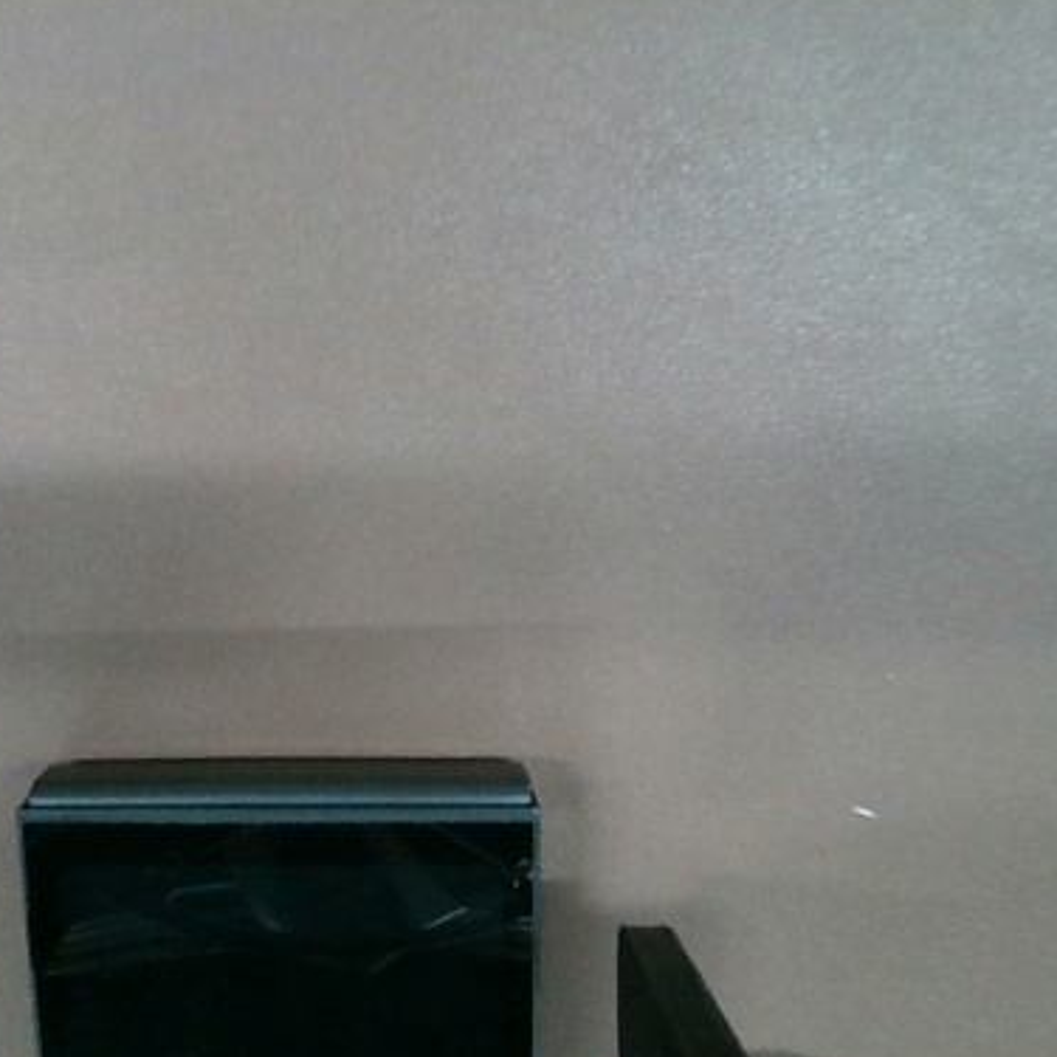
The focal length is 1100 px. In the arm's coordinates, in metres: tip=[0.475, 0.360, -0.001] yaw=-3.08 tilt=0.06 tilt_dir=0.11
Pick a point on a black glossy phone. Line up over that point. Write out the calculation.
Black glossy phone: at (277, 1004)
Spot straight below the gripper: (298, 951)
Gap right in the picture ≈ 0.000 m
Gap up in the picture ≈ 0.000 m
Picture right, in the arm's axes = (cos(yaw), sin(yaw)) = (cos(-3.08), sin(-3.08)) = (-0.998, -0.062)
Picture up, in the arm's axes = (-sin(yaw), cos(yaw)) = (0.062, -0.998)
Move = gap right · picture right + gap up · picture up = 0.000 · (-0.998, -0.062) + 0.000 · (0.062, -0.998) = (0.000, 0.000) m
New position = tip + move = (0.475, 0.360) + (0.000, 0.000) = (0.475, 0.360) m
Distance to move = √(0.000² + 0.000²) = 0.000 m
Lined up before moving (within 0.02 m)? 0.000 < 0.02, so yes
